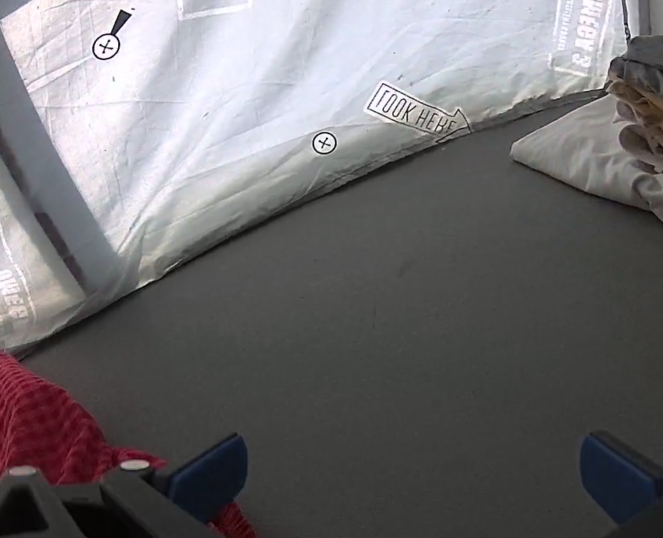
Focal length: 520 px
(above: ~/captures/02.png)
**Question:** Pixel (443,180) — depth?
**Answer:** 58.4 cm.

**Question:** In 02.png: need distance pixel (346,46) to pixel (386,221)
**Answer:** 21.7 cm.

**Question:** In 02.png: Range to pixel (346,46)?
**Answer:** 57.6 cm.

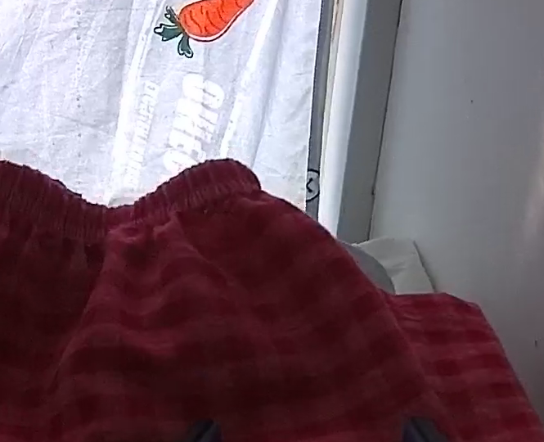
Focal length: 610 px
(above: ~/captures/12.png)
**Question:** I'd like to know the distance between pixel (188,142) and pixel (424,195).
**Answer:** 17.4 cm.

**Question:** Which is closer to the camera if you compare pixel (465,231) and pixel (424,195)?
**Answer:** Pixel (465,231).

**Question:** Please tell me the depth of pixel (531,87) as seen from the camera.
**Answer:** 24.3 cm.

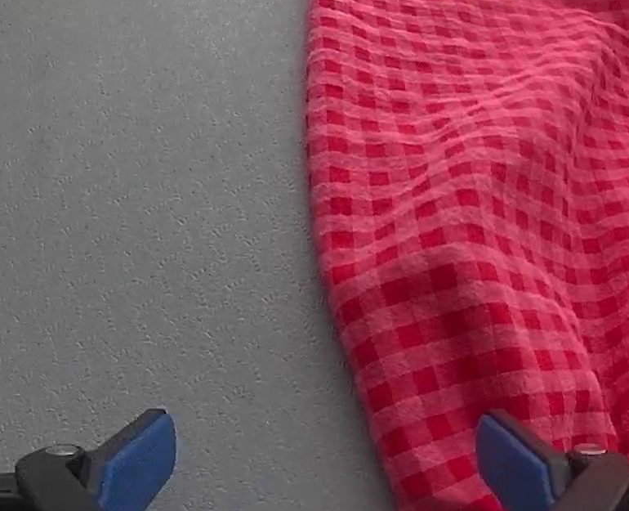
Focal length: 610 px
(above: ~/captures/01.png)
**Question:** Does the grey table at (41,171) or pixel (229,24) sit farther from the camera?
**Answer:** Pixel (229,24).

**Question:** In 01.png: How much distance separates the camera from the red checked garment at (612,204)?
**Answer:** 25.4 cm.

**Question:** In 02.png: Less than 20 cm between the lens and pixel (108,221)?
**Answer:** No.

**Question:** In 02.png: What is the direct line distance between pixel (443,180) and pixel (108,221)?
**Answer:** 39.2 cm.

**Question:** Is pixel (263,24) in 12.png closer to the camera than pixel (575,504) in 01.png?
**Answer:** No.

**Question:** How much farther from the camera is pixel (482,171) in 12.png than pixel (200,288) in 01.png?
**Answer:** 7.6 cm.

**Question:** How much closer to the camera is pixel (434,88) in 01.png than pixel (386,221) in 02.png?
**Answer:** 27.1 cm.

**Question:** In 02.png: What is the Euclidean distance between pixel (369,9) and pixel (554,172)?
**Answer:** 28.4 cm.

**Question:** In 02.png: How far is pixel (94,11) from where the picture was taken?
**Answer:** 44.1 cm.

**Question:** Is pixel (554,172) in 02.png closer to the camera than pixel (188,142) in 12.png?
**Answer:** No.

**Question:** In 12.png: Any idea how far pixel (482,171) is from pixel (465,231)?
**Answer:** 3.6 cm.

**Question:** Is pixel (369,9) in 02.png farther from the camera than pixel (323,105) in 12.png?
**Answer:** Yes.

